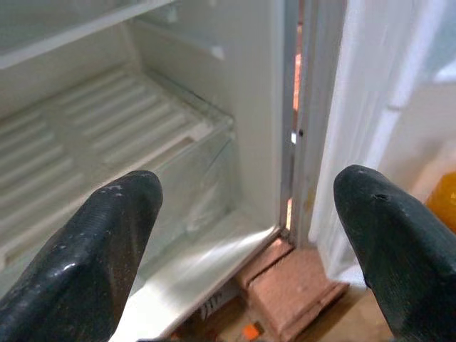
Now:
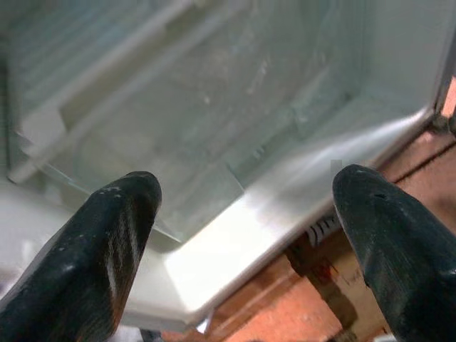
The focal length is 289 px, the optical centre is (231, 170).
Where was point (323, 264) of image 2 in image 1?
[210, 336]
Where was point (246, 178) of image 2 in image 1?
[147, 272]
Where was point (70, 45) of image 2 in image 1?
[17, 197]
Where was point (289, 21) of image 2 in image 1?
[181, 178]
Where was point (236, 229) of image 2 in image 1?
[135, 316]
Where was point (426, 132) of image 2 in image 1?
[277, 239]
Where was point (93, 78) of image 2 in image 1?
[37, 234]
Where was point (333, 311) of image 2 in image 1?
out of view
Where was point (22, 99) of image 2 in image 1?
out of view
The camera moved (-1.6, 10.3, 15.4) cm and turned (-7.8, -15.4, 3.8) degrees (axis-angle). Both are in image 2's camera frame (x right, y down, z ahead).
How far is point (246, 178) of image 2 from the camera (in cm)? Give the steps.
In image 1: (147, 272)
Lens distortion: small
With the camera's turn undone = (147, 272) rotated by (7.8, 15.4, -3.8) degrees = (234, 229)
Disparity in y = 229 − 178 = 51 px
Pixels from centre = 229 − 170 = 59 px
Depth = (focal length × move down − pixels from centre × move ahead) / disparity = (289 × 10.3 − 59 × 15.4) / 51 = (2976.7 − 908.6) / 51 = 2068.1 / 51 = 40.6 cm
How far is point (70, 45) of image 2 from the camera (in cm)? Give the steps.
In image 1: (17, 197)
Lens distortion: small
With the camera's turn undone = (17, 197) rotated by (7.8, 15.4, -3.8) degrees = (121, 166)
Disparity in y = 166 − 45 = 121 px
Pixels from centre = 166 − 170 = -4 px
Depth = (focal length × move down − pixels from centre × move ahead) / disparity = (289 × 10.3 − (-4) × 15.4) / 121 = (2976.7 − (-61.6)) / 121 = 3038.3 / 121 = 25.1 cm
